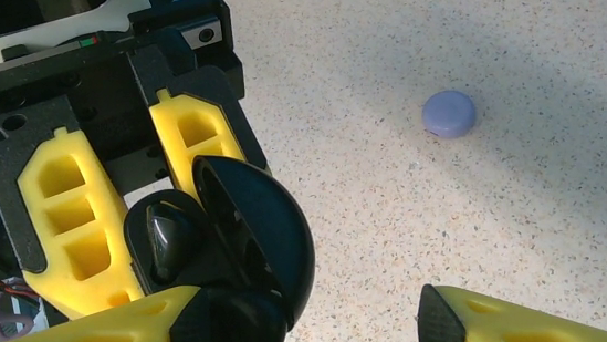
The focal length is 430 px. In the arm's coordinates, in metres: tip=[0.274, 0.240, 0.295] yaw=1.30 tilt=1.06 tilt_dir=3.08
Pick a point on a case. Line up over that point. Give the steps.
Case: at (268, 230)
Spot straight below the gripper: (314, 307)
Offset right in the image ≈ -0.009 m
Offset up in the image ≈ 0.016 m
Image right, in the arm's axes = (cos(yaw), sin(yaw)) = (cos(1.30), sin(1.30)) = (0.267, 0.964)
Image up, in the arm's axes = (-sin(yaw), cos(yaw)) = (-0.964, 0.267)
Move = offset right * image right + offset up * image up = -0.009 * (0.267, 0.964) + 0.016 * (-0.964, 0.267) = (-0.018, -0.004) m
New position = tip + move = (0.274, 0.240) + (-0.018, -0.004) = (0.256, 0.236) m
Distance to move = sqrt((-0.018)^2 + (-0.004)^2) = 0.018 m
Lined up to begin with (within 0.02 m)? 0.018 < 0.02, so yes
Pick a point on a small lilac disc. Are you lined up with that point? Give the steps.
Small lilac disc: at (449, 113)
Spot straight below the gripper: (314, 307)
Offset right in the image ≈ 0.041 m
Offset up in the image ≈ 0.222 m
Image right, in the arm's axes = (cos(yaw), sin(yaw)) = (cos(1.30), sin(1.30)) = (0.267, 0.964)
Image up, in the arm's axes = (-sin(yaw), cos(yaw)) = (-0.964, 0.267)
Move = offset right * image right + offset up * image up = 0.041 * (0.267, 0.964) + 0.222 * (-0.964, 0.267) = (-0.203, 0.099) m
New position = tip + move = (0.274, 0.240) + (-0.203, 0.099) = (0.071, 0.339) m
Distance to move = sqrt((-0.203)^2 + 0.099^2) = 0.226 m
Lined up (within 0.02 m)? 0.226 >= 0.02, so no
